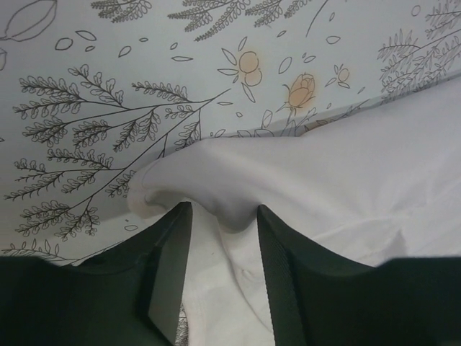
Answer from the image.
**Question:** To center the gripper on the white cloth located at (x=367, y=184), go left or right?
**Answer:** right

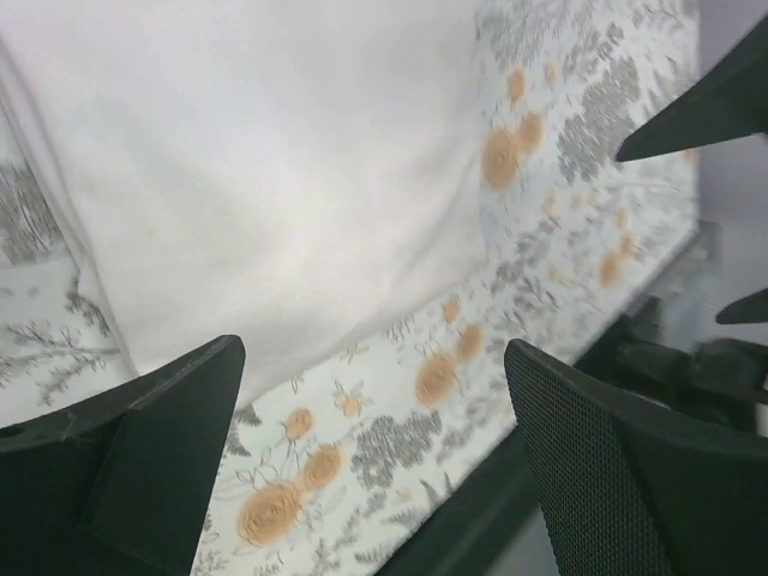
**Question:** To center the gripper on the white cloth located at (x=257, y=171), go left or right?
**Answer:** left

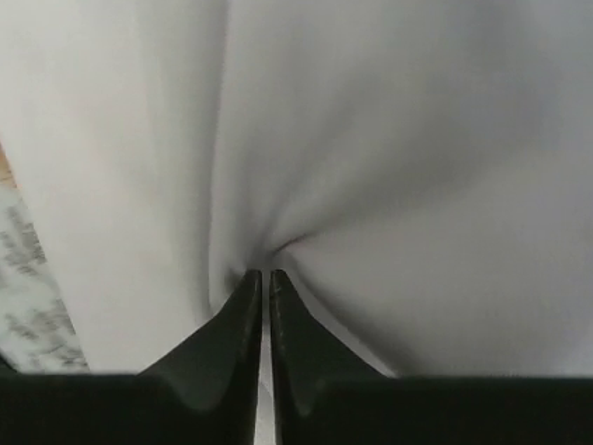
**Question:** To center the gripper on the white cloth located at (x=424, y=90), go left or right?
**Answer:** right

